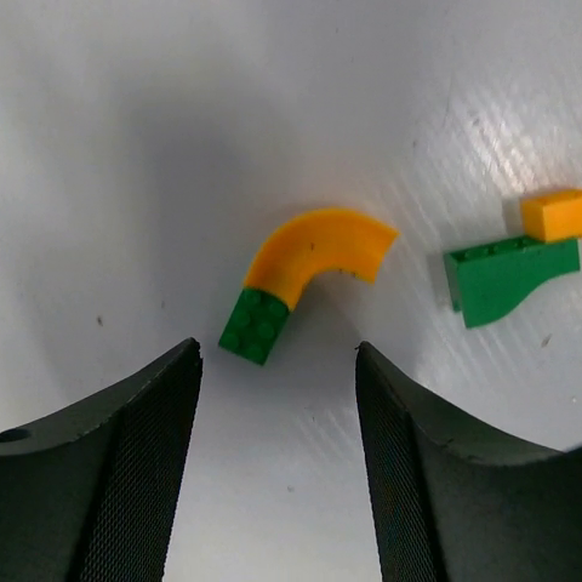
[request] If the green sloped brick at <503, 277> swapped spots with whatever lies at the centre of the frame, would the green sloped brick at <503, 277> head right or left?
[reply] left
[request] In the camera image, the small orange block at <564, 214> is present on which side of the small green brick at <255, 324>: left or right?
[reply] right
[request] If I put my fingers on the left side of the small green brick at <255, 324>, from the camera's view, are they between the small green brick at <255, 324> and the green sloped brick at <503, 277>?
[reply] no
